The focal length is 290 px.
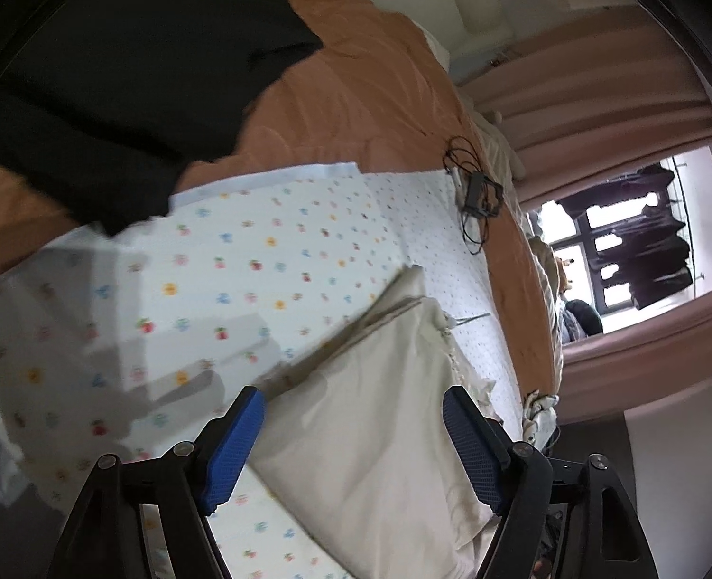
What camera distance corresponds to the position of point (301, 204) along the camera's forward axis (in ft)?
0.773

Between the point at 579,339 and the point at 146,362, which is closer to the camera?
the point at 146,362

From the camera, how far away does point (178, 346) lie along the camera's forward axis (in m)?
0.123

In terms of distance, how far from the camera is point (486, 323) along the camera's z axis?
664 mm

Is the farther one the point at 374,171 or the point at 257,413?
the point at 374,171

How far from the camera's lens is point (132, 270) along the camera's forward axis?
4.41 inches

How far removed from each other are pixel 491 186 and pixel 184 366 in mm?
821

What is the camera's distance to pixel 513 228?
796mm

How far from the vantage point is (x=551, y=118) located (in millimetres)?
1086

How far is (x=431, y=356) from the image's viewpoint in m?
0.330

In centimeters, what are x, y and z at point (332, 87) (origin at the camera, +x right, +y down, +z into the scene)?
(-3.5, -32.0, 37.8)

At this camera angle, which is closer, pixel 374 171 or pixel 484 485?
pixel 484 485

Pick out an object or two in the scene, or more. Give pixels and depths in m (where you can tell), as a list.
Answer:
- fruit-print sheet [235, 276]: 0.165 m
- orange blanket [359, 90]: 0.449 m
- black garment [112, 86]

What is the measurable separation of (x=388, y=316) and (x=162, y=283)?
7.50 inches

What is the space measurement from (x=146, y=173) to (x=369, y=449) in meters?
0.216

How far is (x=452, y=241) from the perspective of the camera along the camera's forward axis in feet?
2.065

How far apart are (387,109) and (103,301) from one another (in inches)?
22.72

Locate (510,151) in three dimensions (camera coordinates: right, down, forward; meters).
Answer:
(0.813, -0.745, 1.263)
